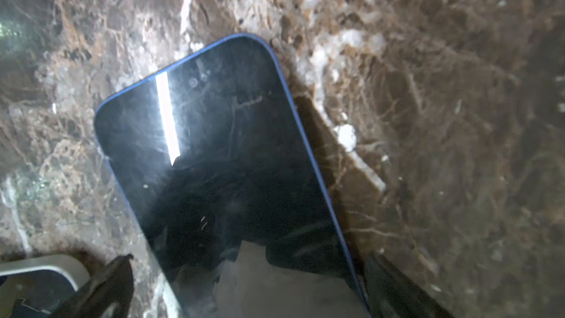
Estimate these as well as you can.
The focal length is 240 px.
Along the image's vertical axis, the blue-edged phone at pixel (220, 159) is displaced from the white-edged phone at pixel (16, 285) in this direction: up.
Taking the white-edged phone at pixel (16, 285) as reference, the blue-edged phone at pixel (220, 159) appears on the right side in the photo.
